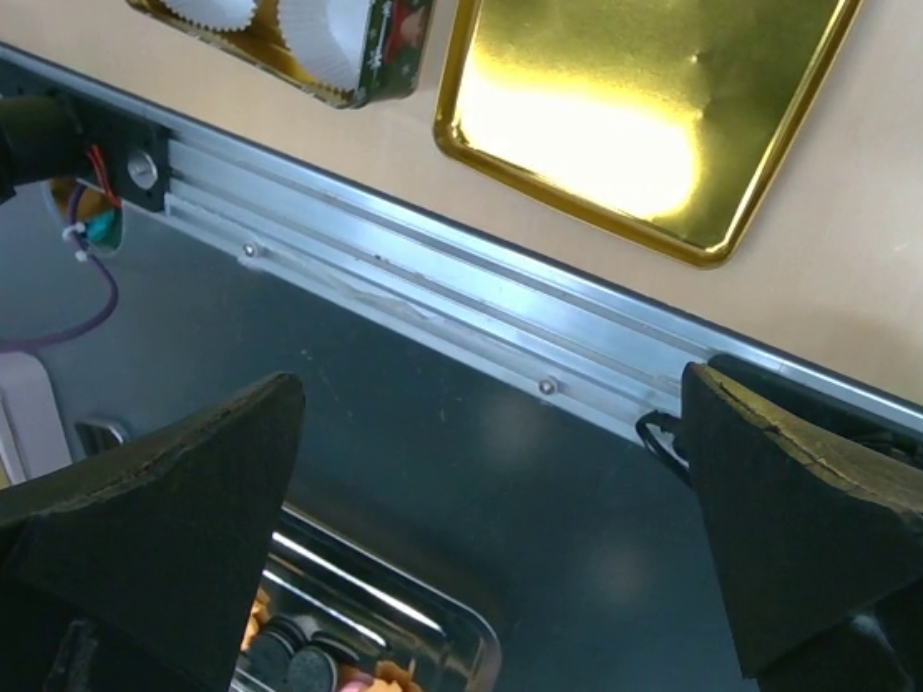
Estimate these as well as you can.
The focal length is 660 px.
To avoid crossing, the arm entering from the image's right edge should take which object, the metal rail at x=477, y=311 or the gold tin lid at x=659, y=62? the gold tin lid
Reading the picture upward from its lower edge, which comes last, the metal rail at x=477, y=311 or the gold tin lid at x=659, y=62? the gold tin lid
